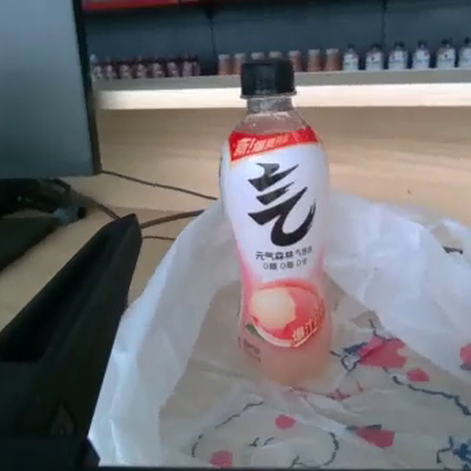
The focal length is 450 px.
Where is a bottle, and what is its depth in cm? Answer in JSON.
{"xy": [275, 164], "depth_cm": 24.2}
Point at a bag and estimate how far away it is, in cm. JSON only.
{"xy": [426, 400], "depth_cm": 29.6}
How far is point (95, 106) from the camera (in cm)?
46.1
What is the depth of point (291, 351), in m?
0.297
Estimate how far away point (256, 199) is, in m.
0.248
